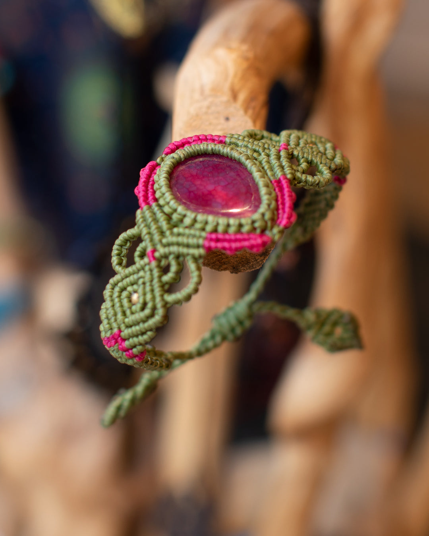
[request] From end to end, how long is the oval pink gemstone seen at [215, 186]?
[reply] The real-world length of the oval pink gemstone seen at [215, 186] comes to approximately 0.021 metres.
[request] How long is the hot pink knotted thread seen at [235, 242] at its longest point?
[reply] Taking its longest dimension, the hot pink knotted thread seen at [235, 242] measures about 0.014 metres.
[request] distance the hot pink knotted thread seen at [235, 242] and the oval pink gemstone seen at [215, 186]
[reply] Measured in 3D, the distance from the hot pink knotted thread seen at [235, 242] to the oval pink gemstone seen at [215, 186] is 0.018 metres.
[request] How wide is the oval pink gemstone seen at [215, 186], for grasping purposes?
[reply] The real width of the oval pink gemstone seen at [215, 186] is roughly 0.013 metres.
[request] Measure the width of the hot pink knotted thread seen at [235, 242] from the image.
[reply] To fit around the hot pink knotted thread seen at [235, 242], the fingers should spread 0.004 metres.
[request] What distance is the dangling cord end seen at [130, 397] from the camera at?
[reply] From the viewpoint of this photo, the dangling cord end seen at [130, 397] is 0.214 metres away.
